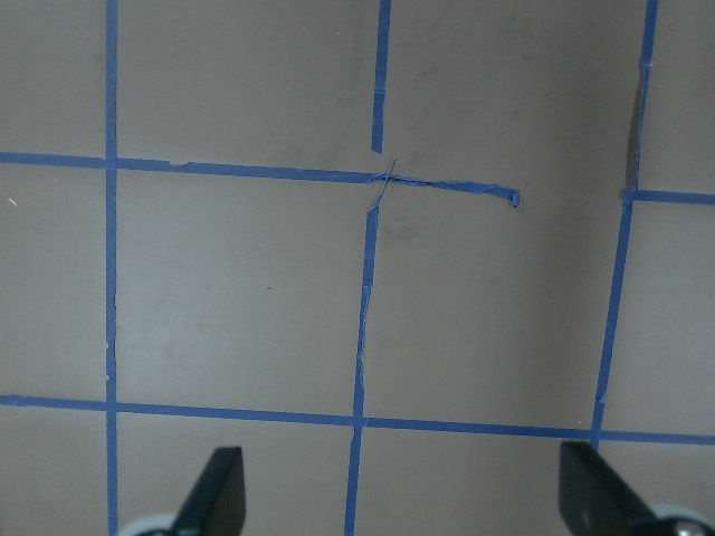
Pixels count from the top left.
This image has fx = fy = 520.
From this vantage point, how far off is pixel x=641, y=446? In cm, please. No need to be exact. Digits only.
51
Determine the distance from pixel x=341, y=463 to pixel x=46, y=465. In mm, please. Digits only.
293
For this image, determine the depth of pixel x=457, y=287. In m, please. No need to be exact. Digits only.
0.49
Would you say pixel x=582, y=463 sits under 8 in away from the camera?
yes
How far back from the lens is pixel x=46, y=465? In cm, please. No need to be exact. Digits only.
51
